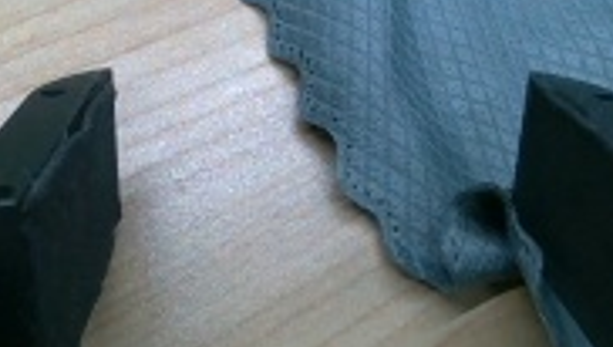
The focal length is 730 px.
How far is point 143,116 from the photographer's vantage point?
0.113m

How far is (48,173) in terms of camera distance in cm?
6.9

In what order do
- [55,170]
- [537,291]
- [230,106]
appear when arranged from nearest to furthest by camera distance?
[55,170], [537,291], [230,106]

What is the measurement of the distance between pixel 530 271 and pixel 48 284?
57 millimetres

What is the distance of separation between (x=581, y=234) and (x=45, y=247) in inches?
2.19

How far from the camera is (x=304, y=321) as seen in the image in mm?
103

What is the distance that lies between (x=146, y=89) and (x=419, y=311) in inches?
2.09

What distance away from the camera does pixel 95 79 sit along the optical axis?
0.086 meters

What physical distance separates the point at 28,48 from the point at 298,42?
46mm

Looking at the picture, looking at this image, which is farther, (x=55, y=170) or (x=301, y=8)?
(x=301, y=8)

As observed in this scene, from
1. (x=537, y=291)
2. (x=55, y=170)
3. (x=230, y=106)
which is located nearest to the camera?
(x=55, y=170)

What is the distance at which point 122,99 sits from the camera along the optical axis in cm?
11.4

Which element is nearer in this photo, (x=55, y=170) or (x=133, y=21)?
(x=55, y=170)

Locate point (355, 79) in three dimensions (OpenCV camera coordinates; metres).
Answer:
(0.007, -0.013, 0.100)

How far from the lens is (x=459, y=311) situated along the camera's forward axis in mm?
104

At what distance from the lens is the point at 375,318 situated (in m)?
0.104

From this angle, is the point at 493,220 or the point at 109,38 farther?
the point at 109,38

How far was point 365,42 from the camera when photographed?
0.332 feet

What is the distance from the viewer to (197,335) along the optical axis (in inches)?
3.98

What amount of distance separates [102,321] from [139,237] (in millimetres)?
13

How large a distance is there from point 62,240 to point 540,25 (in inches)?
2.97

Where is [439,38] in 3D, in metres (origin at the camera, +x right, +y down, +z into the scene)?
(0.019, -0.020, 0.106)

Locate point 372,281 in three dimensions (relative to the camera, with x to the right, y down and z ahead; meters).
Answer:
(0.009, 0.015, 0.106)
